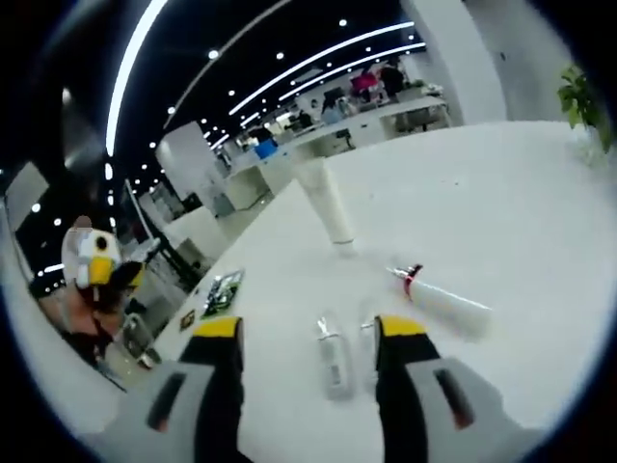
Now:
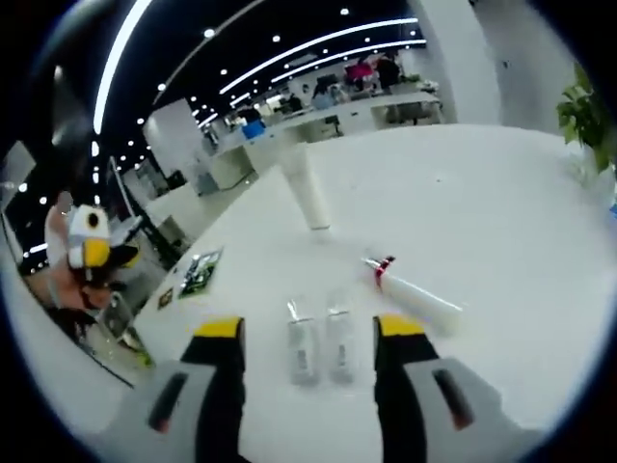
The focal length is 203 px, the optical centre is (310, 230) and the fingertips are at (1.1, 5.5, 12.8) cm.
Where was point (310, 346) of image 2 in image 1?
[343, 361]
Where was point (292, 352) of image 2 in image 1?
[325, 368]
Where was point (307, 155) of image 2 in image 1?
[326, 168]
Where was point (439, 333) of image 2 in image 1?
[469, 337]
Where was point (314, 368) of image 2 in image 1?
[348, 383]
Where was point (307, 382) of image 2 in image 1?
[342, 396]
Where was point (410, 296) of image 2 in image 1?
[441, 302]
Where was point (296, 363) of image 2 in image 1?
[330, 378]
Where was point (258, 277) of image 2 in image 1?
[284, 294]
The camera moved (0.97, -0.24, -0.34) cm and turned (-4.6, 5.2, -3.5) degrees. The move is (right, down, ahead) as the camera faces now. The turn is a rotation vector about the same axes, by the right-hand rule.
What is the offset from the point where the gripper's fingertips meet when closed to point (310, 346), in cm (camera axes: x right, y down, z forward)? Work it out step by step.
In image 1: (343, 361)
Lens distortion: too large to triangulate
Depth by eye ~ 20.9 cm
Right of the camera ~ 0.1 cm
Down from the camera ~ 13.7 cm
From the fingertips = (right, down, depth) - fingertips = (0.1, 13.7, 20.9) - (1.1, 5.5, 12.8) = (-1.0, 8.2, 8.1) cm
Would closing now pinch that exact spot? no
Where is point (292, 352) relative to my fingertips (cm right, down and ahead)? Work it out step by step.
In image 1: (325, 368)
Lens distortion: too large to triangulate
Depth by eye ~ 20.6 cm
Right of the camera ~ -2.1 cm
Down from the camera ~ 14.4 cm
From the fingertips = (right, down, depth) - fingertips = (-2.1, 14.4, 20.6) - (1.1, 5.5, 12.8) = (-3.2, 8.9, 7.8) cm
Would closing now pinch that exact spot? no
